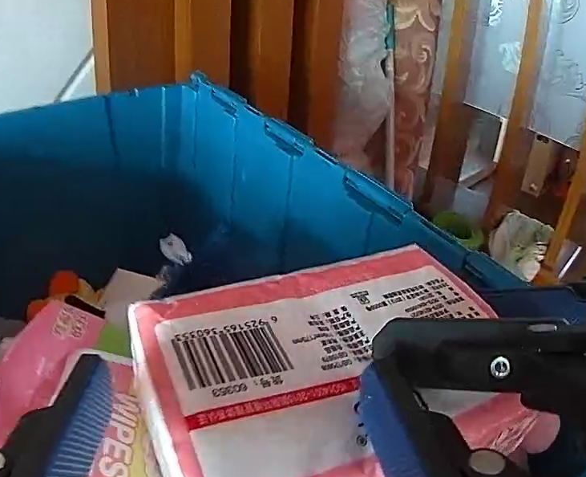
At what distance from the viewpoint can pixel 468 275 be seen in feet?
0.90

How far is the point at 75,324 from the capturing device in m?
0.19

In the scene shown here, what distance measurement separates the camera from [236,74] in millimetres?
826

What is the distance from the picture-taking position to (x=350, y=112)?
1036 millimetres

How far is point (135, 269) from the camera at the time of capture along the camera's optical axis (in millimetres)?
625

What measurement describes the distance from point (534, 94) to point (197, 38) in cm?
89.6

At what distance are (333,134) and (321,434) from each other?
98.7 cm

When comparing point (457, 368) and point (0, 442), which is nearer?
point (457, 368)

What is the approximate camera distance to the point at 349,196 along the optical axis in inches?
13.85

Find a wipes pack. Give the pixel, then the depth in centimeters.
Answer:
(114, 450), 14.5 centimeters

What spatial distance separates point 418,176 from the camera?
1.34 meters

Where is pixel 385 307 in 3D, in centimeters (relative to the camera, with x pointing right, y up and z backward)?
(3.0, -2.2, -15.6)

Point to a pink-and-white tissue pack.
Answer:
[274, 418]

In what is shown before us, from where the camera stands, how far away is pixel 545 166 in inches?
109.15

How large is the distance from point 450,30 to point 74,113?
40.29 inches

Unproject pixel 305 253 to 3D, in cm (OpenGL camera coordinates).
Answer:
(1.1, -1.2, -41.1)

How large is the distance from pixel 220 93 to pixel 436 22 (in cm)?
81.8

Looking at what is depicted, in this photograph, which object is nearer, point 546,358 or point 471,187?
point 546,358

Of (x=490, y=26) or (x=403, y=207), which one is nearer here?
(x=403, y=207)

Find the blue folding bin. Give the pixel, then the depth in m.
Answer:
(74, 193), 0.538 m
